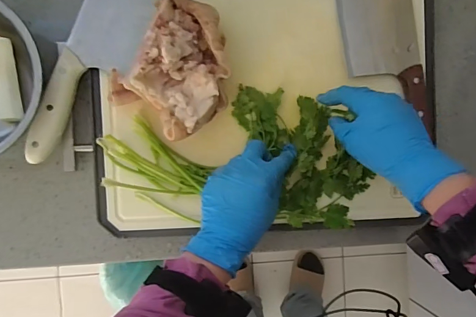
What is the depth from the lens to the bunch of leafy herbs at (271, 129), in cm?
45.6
